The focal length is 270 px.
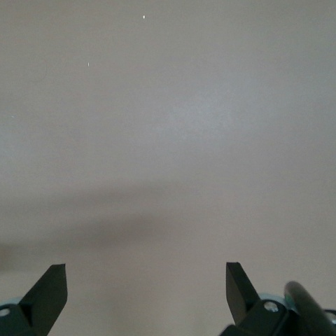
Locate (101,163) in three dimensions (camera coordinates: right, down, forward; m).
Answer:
(-0.149, -0.010, 0.603)

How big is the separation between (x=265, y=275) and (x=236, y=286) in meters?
0.577

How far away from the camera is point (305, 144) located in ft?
1.977

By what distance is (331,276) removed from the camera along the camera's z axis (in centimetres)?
63.3

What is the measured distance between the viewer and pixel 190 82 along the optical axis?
23.13 inches

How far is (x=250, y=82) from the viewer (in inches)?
23.17

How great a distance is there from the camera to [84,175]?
60.5 centimetres

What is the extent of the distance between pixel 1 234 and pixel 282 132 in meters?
0.678

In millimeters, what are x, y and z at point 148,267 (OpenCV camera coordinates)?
(-45, 230, 627)

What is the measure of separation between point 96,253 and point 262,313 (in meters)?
0.577

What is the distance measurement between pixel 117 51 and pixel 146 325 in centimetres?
63.3

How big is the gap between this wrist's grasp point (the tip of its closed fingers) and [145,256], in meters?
0.484

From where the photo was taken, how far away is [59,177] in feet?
1.985

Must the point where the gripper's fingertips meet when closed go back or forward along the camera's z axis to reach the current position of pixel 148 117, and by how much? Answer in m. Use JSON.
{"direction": "forward", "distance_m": 0.431}

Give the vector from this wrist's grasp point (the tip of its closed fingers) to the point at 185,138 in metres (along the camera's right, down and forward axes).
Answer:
(0.052, -0.126, 0.436)

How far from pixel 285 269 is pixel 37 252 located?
1.898 ft

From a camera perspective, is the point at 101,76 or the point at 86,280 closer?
the point at 101,76

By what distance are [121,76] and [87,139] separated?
0.509ft

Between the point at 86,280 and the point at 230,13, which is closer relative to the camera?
the point at 230,13

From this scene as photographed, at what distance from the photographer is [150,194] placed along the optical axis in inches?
24.02

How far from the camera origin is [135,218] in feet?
2.019

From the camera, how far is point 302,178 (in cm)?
61.0

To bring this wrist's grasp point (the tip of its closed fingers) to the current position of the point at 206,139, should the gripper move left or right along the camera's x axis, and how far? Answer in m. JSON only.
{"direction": "right", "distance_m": 0.098}

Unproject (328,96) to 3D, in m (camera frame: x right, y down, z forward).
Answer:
(0.351, -0.155, 0.593)
